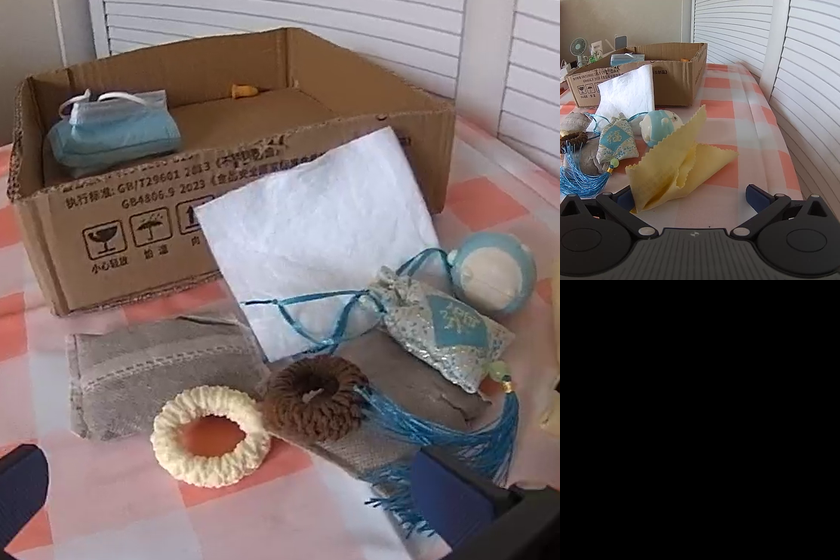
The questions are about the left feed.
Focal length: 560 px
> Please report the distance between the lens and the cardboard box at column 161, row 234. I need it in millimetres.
284 millimetres from the camera.
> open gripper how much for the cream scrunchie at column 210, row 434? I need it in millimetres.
roughly 45 millimetres
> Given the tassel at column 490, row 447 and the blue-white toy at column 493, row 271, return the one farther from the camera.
The blue-white toy is further away.
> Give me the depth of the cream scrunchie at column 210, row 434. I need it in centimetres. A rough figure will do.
Close to 23 centimetres.
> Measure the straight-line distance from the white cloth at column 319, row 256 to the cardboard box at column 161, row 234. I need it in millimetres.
Around 83 millimetres.
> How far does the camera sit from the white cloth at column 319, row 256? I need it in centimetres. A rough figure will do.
The depth is 29 centimetres.
